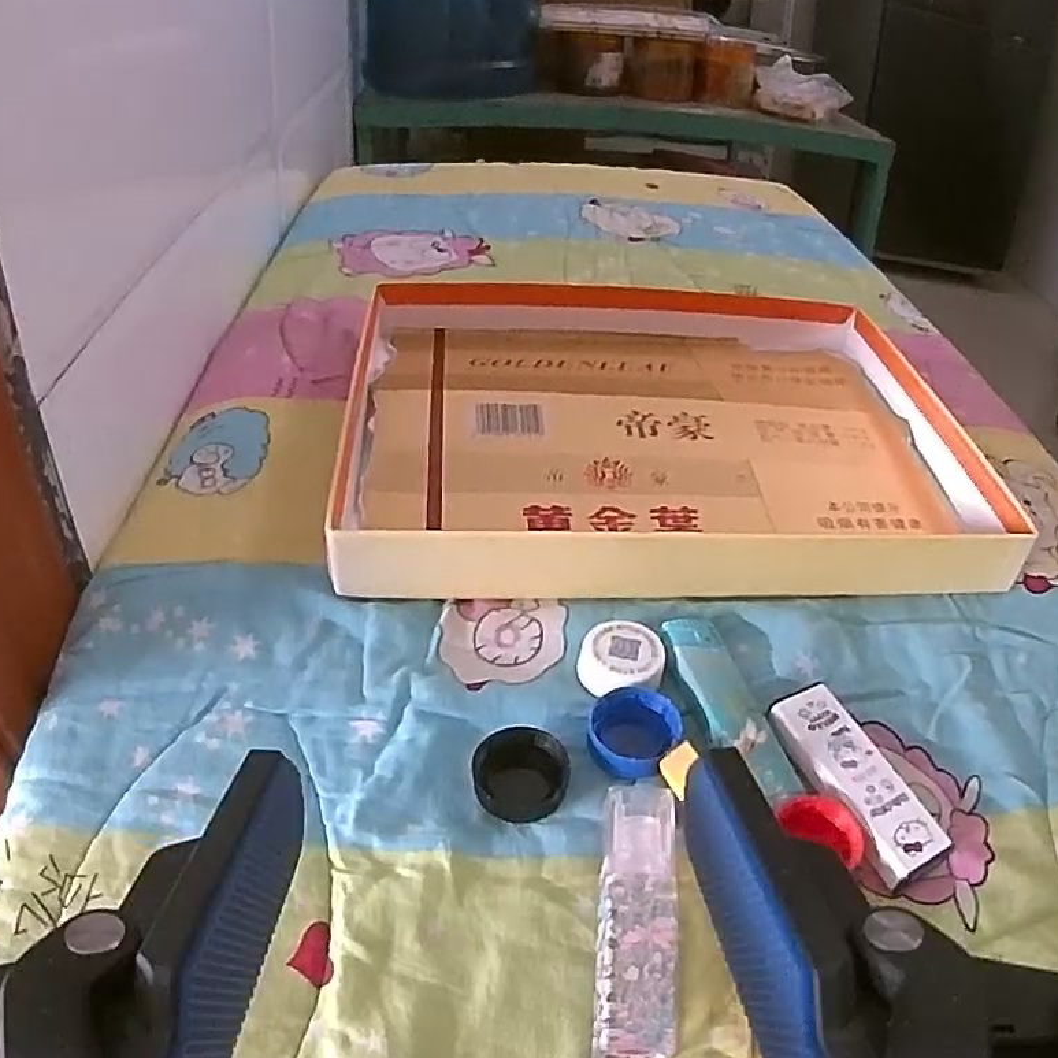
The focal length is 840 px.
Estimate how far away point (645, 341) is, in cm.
48.7
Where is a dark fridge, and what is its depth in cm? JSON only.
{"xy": [946, 4], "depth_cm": 159.3}
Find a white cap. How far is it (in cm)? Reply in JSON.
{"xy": [620, 654], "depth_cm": 28.7}
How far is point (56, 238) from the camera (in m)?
0.281
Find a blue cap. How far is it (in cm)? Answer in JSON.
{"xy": [631, 730], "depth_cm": 27.5}
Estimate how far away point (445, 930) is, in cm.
21.9
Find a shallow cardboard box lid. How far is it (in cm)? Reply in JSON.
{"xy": [679, 572], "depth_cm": 31.5}
